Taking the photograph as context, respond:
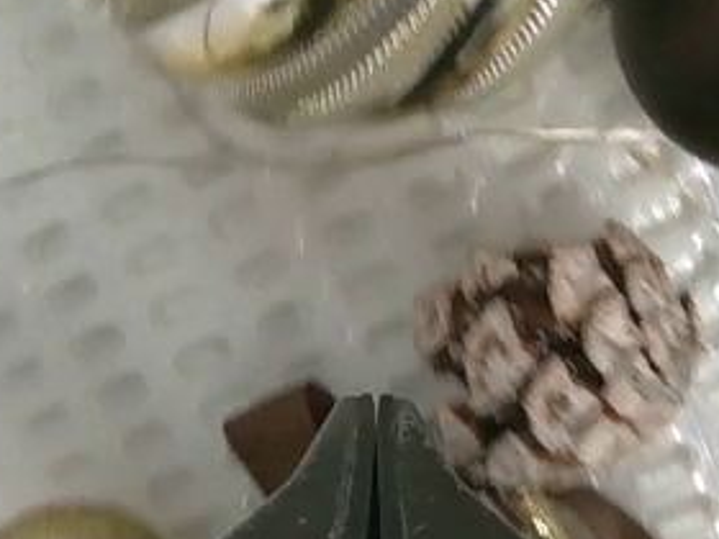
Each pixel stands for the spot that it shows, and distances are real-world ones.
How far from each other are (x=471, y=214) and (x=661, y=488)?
0.186ft

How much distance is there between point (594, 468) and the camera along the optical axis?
133 mm

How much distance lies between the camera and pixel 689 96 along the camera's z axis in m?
0.127

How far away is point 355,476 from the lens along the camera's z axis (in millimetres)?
107

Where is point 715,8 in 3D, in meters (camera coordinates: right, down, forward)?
(0.042, -0.030, 0.117)

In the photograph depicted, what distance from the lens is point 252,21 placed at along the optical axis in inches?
4.15

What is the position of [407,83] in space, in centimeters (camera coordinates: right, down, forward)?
(0.5, -2.0, 11.0)

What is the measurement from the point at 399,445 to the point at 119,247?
0.237ft

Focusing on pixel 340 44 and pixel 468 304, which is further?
pixel 468 304

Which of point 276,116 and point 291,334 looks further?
point 291,334

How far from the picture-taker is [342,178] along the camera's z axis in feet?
0.533

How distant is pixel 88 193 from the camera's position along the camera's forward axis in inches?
6.65

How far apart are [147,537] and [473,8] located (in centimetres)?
9.9

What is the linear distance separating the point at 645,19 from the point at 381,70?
0.131 feet

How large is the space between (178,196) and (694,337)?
0.277 ft

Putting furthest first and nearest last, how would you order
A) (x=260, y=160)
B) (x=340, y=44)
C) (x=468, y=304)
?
1. (x=260, y=160)
2. (x=468, y=304)
3. (x=340, y=44)

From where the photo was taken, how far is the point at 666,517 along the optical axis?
0.550 ft

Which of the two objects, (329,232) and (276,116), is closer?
(276,116)

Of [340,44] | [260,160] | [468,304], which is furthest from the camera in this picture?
[260,160]

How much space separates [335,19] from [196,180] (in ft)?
0.221

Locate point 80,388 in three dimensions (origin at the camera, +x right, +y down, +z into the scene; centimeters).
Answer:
(-4.8, 2.1, 17.6)

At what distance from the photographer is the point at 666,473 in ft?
0.546

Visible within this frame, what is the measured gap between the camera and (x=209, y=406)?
0.172 meters
